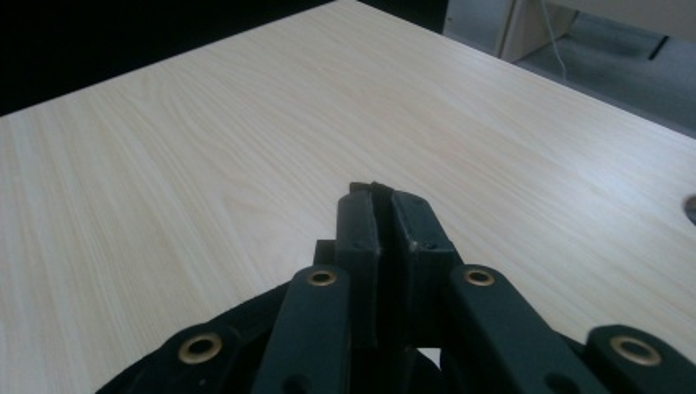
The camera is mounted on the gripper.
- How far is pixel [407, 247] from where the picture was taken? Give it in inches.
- 3.2 in
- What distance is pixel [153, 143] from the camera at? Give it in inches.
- 13.5 in
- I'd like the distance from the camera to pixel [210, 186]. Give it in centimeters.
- 30.4 cm
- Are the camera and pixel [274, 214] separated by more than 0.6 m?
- No
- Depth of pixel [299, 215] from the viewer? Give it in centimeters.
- 27.9 cm
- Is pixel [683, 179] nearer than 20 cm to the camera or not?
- No
